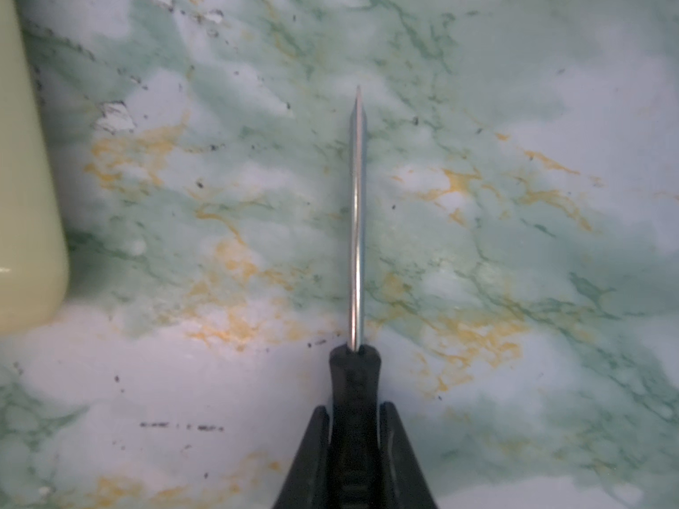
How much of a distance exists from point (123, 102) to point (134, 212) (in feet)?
0.100

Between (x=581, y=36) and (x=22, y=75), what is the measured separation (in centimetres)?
15.6

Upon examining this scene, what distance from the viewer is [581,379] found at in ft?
0.325

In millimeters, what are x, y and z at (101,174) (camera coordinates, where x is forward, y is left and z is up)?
(90, 72, 23)

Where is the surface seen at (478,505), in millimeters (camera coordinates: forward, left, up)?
(103, -48, -81)

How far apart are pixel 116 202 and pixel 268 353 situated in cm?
6.4

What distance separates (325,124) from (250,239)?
0.040 meters

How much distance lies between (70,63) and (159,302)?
71 mm

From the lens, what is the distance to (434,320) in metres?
0.096

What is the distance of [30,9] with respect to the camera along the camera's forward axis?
86 millimetres

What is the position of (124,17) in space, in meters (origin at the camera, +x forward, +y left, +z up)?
(0.086, 0.063, 0.065)

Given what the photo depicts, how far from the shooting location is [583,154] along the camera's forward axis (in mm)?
92

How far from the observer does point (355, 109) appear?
0.088 m

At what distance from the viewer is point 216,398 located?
0.320ft

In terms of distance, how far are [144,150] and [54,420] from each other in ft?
0.282

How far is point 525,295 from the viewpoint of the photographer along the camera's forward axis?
3.78 inches

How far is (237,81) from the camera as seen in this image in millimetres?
89

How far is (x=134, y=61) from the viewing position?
8.8cm
